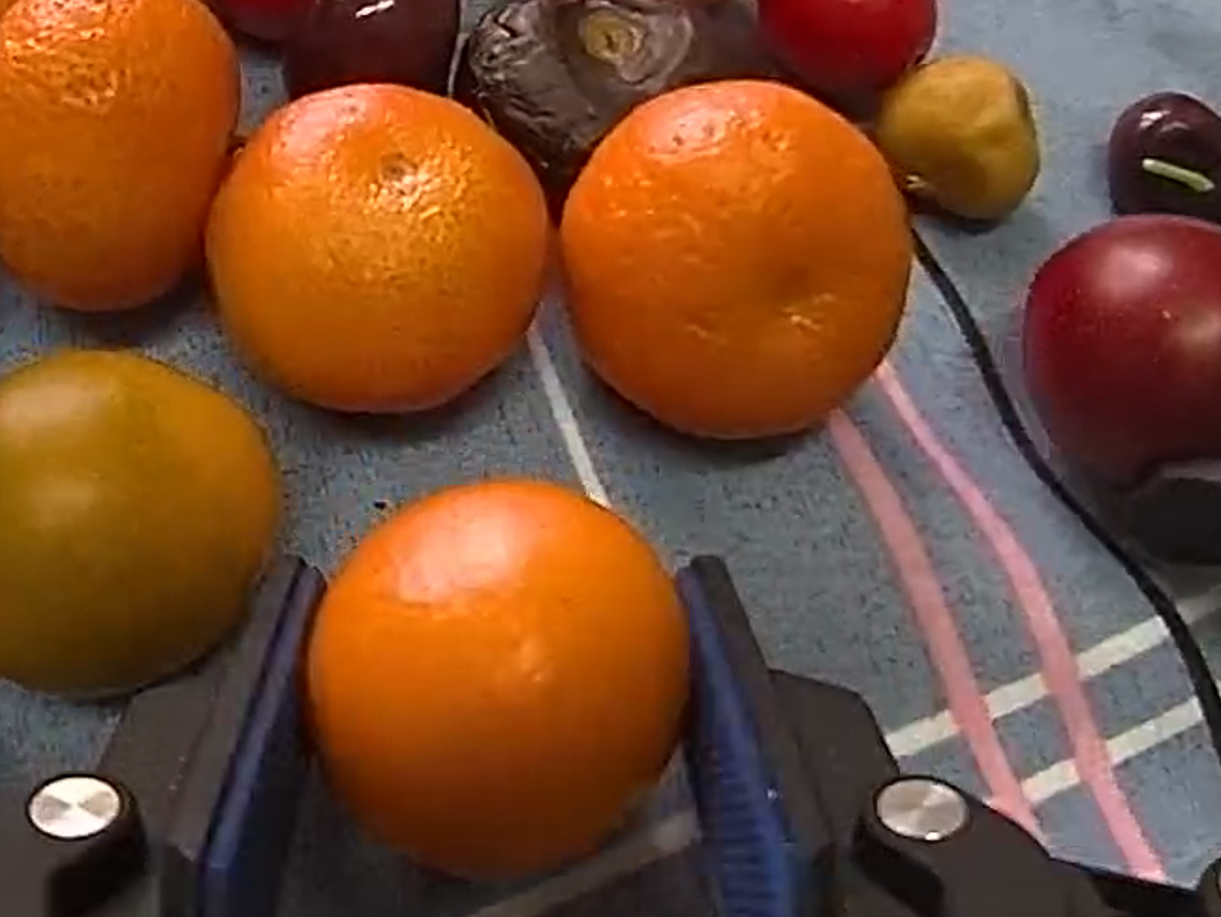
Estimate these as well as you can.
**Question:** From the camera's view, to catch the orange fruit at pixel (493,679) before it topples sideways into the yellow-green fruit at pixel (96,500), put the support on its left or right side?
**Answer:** Left.

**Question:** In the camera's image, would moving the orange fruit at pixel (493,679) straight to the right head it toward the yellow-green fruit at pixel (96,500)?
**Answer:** No.

